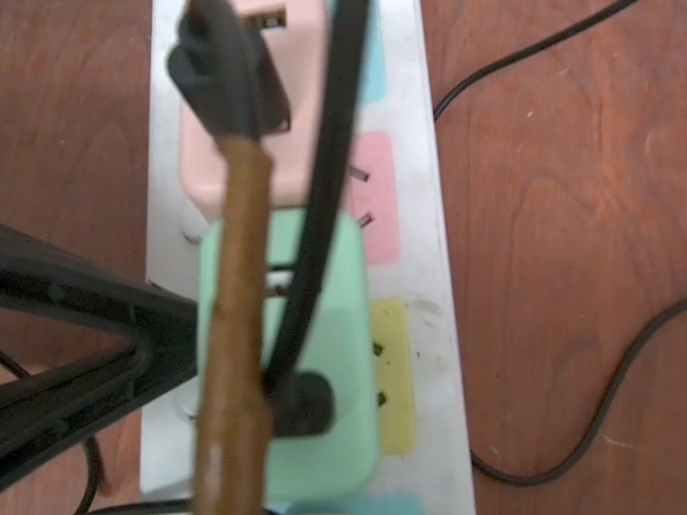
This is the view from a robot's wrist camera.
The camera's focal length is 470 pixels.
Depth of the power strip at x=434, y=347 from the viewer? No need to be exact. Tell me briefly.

5 inches.

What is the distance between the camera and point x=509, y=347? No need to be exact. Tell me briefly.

It's roughly 5 inches from the lens.

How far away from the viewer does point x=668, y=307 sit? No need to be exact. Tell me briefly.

It's about 5 inches away.

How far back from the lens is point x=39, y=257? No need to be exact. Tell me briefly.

Maybe 3 inches.

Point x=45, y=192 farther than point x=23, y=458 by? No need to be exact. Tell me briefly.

by 3 inches

